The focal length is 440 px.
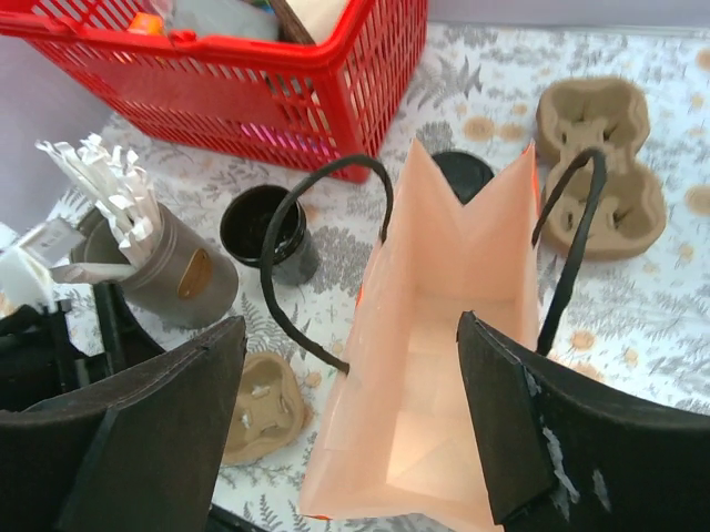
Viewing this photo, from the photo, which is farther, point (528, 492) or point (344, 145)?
point (344, 145)

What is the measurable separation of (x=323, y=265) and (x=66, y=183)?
47.4 centimetres

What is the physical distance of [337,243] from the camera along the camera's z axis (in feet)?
1.783

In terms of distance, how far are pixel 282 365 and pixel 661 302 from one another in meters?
0.392

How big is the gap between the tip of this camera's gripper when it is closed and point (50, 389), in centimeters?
25.8

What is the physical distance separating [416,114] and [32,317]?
0.493 metres

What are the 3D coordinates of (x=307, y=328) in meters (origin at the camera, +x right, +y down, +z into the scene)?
(-0.055, 0.067, 0.509)

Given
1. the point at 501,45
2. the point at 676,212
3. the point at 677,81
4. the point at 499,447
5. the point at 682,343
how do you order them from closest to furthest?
the point at 499,447 < the point at 682,343 < the point at 676,212 < the point at 677,81 < the point at 501,45

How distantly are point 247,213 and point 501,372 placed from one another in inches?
16.26

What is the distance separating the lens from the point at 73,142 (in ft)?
2.388

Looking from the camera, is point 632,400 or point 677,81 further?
point 677,81

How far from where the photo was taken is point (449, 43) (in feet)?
2.070

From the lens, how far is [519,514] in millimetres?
96

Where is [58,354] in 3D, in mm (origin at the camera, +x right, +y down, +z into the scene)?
(-201, 56, 291)

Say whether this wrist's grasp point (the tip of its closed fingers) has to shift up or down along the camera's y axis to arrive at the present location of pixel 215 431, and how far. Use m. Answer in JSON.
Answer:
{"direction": "down", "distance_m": 0.025}

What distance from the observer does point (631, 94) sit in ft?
1.520

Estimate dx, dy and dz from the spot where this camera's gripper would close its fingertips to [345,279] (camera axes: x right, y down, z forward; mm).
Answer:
(-10, -8, 373)

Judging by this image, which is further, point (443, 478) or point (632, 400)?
point (443, 478)

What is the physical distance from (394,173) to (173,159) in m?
0.344

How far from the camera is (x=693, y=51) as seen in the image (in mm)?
539

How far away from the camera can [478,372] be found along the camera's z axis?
12.8cm

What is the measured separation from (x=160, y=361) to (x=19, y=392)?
25.4cm

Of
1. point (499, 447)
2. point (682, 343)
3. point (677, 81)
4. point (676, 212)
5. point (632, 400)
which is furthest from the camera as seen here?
point (677, 81)

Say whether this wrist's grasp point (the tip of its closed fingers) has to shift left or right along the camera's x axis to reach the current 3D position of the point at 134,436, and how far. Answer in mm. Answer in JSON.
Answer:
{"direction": "left", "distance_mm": 38}

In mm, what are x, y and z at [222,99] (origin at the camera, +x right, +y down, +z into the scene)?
(-143, -185, 468)

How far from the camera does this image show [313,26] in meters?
0.443

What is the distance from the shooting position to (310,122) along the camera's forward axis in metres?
0.455
